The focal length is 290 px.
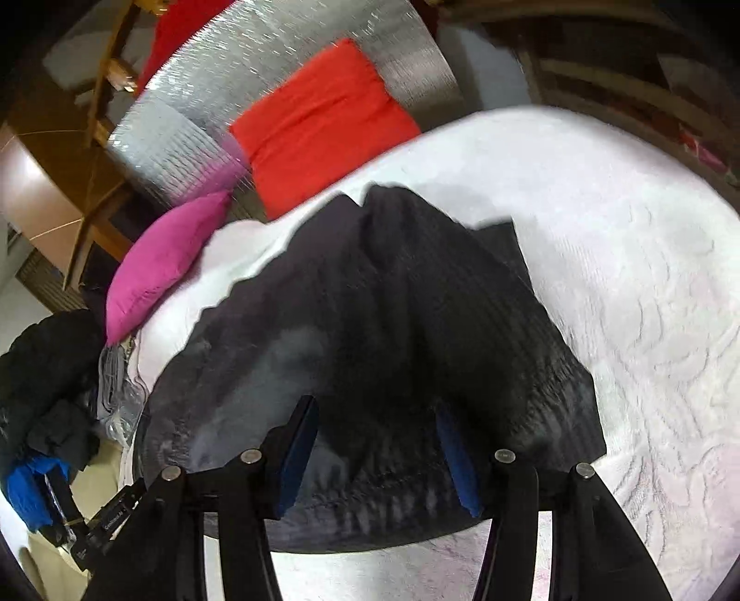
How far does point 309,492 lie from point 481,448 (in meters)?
0.084

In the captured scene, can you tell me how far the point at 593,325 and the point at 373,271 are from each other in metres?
0.143

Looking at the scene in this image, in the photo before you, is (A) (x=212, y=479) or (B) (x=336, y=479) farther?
(B) (x=336, y=479)

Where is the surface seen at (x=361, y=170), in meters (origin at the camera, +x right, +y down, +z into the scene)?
(-0.024, -0.274, 0.455)

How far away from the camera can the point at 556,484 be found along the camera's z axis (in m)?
0.062

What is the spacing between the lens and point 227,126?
566 millimetres

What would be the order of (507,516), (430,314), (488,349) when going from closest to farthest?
(507,516), (488,349), (430,314)

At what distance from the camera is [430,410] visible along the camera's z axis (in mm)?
124

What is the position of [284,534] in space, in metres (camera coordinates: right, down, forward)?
(-0.046, 0.108, 0.112)

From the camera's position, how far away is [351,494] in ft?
0.367

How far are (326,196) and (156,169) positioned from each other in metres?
0.679

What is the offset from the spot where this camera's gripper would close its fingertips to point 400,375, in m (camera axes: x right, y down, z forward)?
(0.011, -0.012, 0.008)

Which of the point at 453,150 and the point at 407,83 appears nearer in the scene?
the point at 453,150

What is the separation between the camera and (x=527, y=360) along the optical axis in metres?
0.115

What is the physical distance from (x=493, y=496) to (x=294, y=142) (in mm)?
667

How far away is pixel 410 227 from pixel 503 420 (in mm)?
141

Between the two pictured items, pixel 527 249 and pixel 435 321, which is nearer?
pixel 435 321

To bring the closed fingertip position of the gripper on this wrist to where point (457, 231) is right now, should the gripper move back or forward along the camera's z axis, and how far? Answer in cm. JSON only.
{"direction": "forward", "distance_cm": 4.9}

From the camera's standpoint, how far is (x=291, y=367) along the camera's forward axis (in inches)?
6.42

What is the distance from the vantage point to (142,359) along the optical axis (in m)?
0.511

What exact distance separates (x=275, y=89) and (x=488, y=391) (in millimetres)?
774

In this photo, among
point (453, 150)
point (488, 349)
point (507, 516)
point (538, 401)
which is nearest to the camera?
point (507, 516)

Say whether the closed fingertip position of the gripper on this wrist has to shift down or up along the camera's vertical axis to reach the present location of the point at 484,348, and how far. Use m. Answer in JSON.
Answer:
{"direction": "up", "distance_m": 0.025}

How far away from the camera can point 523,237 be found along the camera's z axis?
192mm

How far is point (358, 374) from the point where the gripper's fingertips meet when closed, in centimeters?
2.1

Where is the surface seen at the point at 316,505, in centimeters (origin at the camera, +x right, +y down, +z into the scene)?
(-2.8, 8.5, 11.3)

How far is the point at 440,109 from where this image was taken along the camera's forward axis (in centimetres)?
56.8
